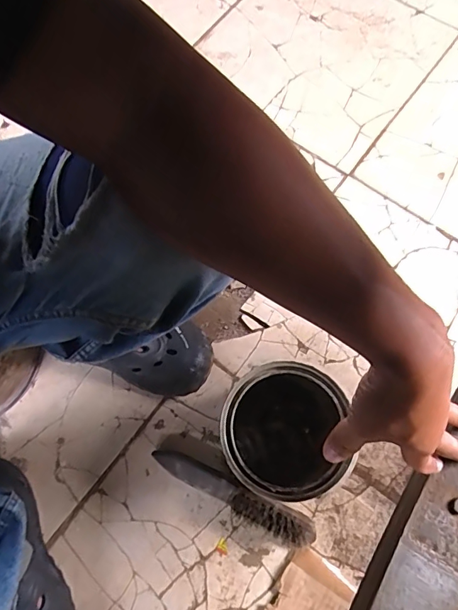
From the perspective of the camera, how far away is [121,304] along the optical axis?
0.305 metres

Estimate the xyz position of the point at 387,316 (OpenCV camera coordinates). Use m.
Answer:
(0.091, 0.007, 0.248)

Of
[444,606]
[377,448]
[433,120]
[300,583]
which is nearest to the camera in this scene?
[444,606]

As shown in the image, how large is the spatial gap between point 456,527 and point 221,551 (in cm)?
33.3

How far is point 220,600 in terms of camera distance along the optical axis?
571 mm

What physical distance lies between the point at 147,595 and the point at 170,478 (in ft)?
0.482

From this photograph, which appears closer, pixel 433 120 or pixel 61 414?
pixel 61 414

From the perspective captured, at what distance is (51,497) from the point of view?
1.968 ft

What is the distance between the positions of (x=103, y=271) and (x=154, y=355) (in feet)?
1.058

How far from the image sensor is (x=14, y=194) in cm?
30.3

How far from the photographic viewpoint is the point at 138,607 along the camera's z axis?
57.0 centimetres

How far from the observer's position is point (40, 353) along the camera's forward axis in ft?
2.142

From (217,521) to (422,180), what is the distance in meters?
0.638

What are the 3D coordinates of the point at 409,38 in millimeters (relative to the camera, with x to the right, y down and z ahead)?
(340, -503, 818)

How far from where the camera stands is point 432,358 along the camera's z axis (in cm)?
25.4

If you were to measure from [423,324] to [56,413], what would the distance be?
545 millimetres

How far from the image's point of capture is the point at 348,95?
2.629 feet

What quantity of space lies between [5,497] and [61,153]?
41.0cm

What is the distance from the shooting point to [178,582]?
57.7cm

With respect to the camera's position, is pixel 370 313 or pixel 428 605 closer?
pixel 370 313

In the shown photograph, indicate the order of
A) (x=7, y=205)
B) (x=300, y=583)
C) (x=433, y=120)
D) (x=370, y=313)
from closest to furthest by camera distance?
1. (x=370, y=313)
2. (x=7, y=205)
3. (x=300, y=583)
4. (x=433, y=120)

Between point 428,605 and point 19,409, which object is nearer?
point 428,605

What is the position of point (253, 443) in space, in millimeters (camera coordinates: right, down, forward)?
(33, 190, 595)
